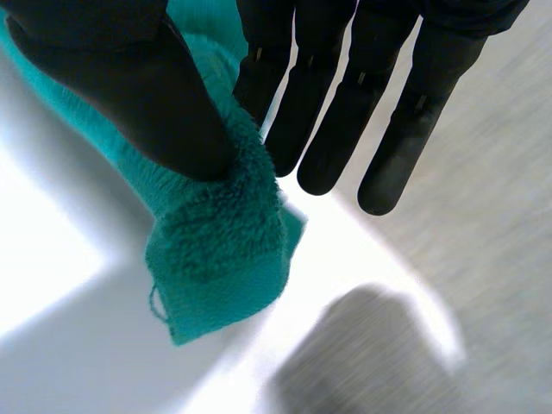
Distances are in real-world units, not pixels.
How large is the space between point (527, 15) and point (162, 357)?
562 mm

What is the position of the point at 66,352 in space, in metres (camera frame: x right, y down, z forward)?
(-0.101, 0.072, 0.164)

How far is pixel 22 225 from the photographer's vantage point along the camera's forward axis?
0.630ft

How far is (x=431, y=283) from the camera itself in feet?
1.874

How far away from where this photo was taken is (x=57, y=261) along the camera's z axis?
0.191 metres

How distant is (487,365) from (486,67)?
1.578ft

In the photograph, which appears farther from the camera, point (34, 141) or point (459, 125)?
point (459, 125)

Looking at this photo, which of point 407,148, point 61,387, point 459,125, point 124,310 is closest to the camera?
point 407,148

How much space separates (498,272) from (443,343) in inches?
6.08

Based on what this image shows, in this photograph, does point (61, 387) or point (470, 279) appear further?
point (470, 279)

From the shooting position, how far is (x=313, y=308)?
1.046ft

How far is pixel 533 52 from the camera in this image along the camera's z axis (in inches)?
17.27

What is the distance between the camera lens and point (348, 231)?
1.675 feet

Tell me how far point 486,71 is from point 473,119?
0.213 feet

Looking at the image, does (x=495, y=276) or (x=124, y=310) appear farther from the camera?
(x=495, y=276)

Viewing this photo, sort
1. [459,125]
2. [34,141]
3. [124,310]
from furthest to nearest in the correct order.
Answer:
[459,125]
[34,141]
[124,310]

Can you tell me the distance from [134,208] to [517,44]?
0.512 meters

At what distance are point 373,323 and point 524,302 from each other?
0.420 m

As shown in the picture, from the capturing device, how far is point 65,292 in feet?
0.599

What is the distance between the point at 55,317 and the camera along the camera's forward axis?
17.1cm

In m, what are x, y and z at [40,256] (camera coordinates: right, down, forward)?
(-0.129, 0.029, 0.187)

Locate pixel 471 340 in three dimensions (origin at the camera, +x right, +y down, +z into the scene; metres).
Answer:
(0.337, 0.231, 0.572)

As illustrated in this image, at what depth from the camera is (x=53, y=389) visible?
151 mm
